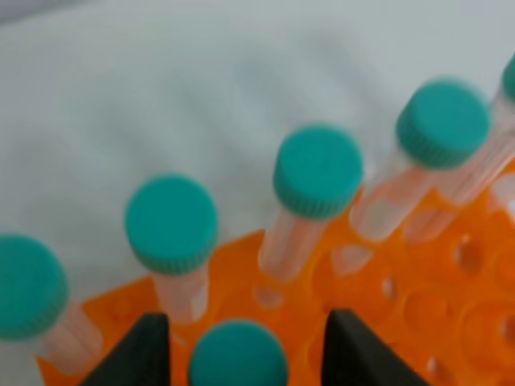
- I need to know whether the teal-green screw cap at 172,222 is too wide for fingers that open to 0.05 meters. Is it? Return a boolean.
= false
- Tell me whether the test tube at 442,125 is left or right of the teal cap at 12,285 in the image.
= right
- With the teal-green screw cap at 172,222 as the reference, is the test tube to its left or right in the image?
= right
- Moving the test tube toward the teal cap at 12,285: up or down, as seen in the picture?
= down
- Moving the teal-green screw cap at 172,222 toward the test tube: up or down, as seen in the picture?
= up
